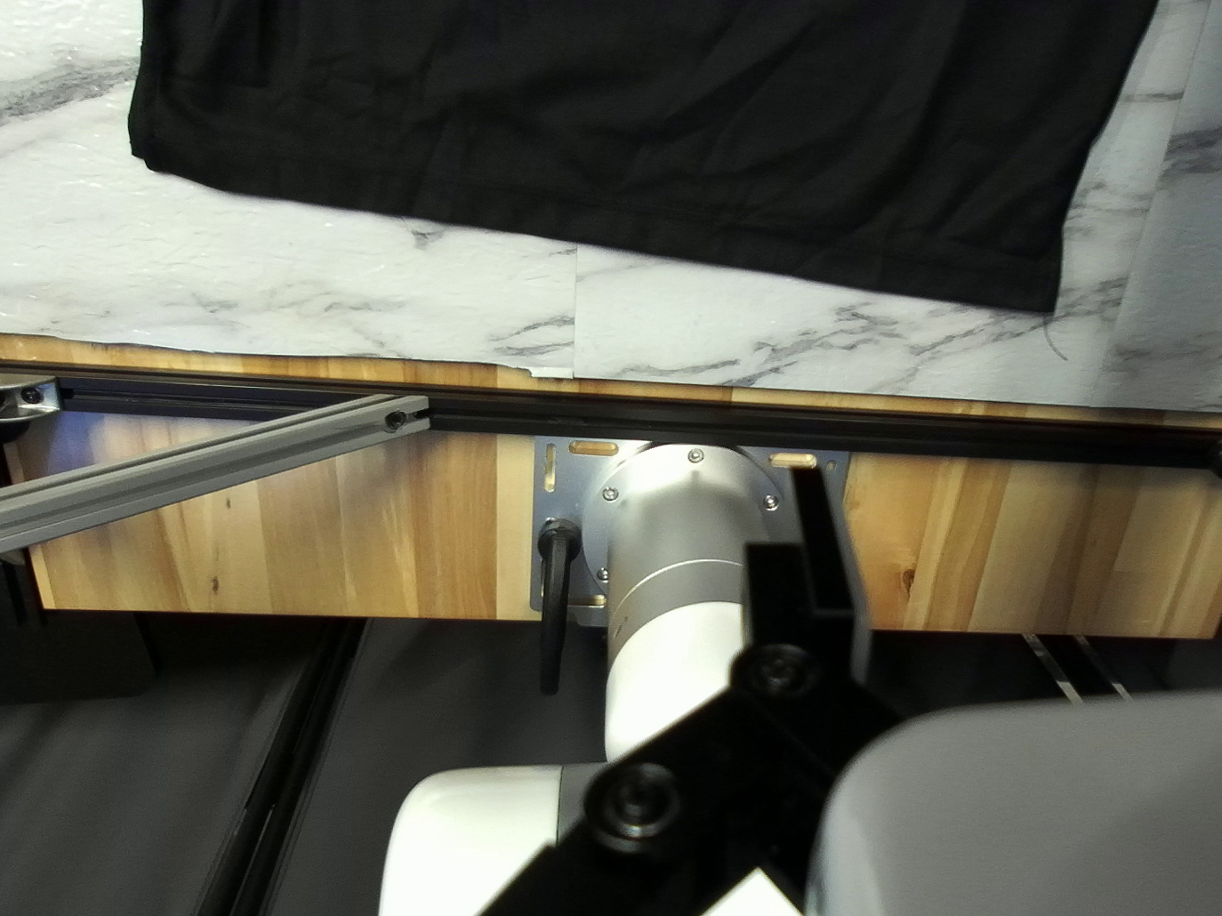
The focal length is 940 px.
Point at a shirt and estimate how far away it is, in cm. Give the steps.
Pixel: (636, 124)
Edges: (137, 156), (1087, 156)
Span in the image = 1087 - 137 = 950 px
True span ≈ 47.1 cm
Distance = focal length × true span / span in the image = 940 × 47.1 / 950 = 46.6 cm
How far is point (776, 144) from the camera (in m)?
0.473
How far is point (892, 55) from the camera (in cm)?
45.7
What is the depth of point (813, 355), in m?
0.530
